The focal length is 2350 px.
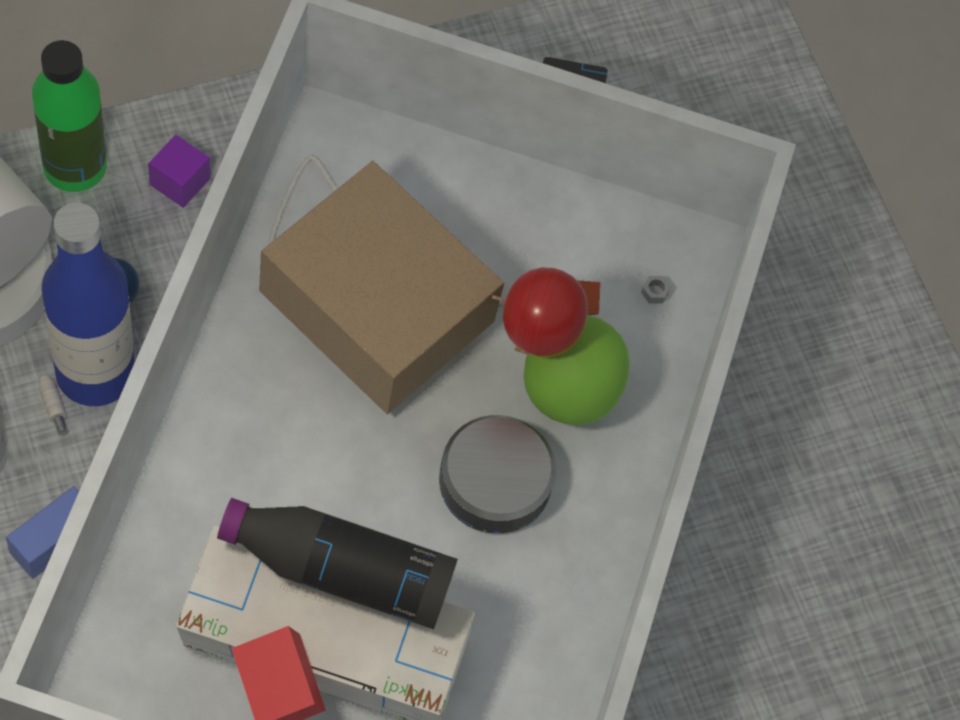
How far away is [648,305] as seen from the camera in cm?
184.7

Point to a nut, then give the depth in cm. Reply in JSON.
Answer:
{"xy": [655, 282], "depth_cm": 185.1}

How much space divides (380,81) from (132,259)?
24.2cm

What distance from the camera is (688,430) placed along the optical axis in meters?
1.74

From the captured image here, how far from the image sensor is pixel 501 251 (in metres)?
1.86

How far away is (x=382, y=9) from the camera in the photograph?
9.694 feet

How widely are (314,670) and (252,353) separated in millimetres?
288

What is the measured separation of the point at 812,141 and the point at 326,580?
603 millimetres

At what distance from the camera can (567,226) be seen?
73.68 inches

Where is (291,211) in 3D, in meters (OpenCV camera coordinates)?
(-0.149, -0.117, 1.854)

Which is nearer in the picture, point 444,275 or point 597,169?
point 444,275

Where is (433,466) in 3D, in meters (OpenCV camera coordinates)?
(-0.035, 0.080, 1.770)

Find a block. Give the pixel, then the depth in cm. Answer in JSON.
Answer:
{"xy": [278, 677], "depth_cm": 158.6}

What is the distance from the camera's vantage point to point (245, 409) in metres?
1.78

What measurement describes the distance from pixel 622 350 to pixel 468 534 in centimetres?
17.8

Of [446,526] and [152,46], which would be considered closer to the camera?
[446,526]

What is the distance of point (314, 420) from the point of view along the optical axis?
1.78 m

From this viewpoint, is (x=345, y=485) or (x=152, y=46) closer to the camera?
(x=345, y=485)

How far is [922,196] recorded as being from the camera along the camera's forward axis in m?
2.91
